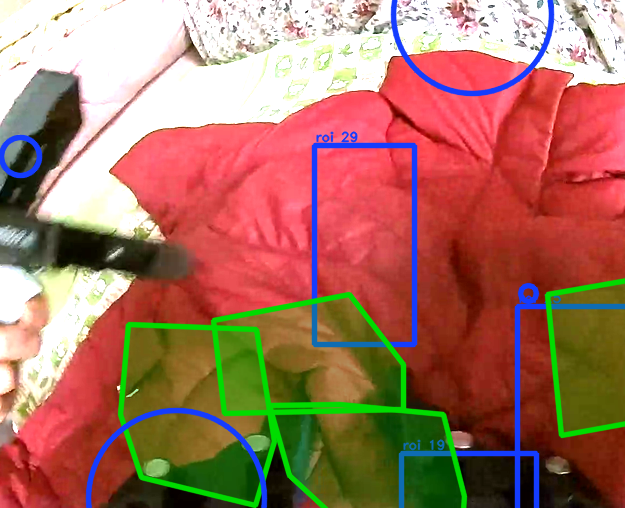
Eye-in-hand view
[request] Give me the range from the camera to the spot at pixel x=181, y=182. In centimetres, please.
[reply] 33.3 centimeters
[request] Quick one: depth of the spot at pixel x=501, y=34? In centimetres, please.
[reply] 27.6 centimeters
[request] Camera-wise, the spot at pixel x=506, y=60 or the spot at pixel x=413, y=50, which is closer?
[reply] the spot at pixel x=506, y=60
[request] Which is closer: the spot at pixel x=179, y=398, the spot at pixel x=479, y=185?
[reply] the spot at pixel x=179, y=398
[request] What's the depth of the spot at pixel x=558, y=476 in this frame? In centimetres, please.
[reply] 4.9 centimeters
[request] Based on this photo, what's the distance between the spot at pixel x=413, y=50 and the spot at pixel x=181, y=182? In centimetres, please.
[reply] 30.6 centimeters
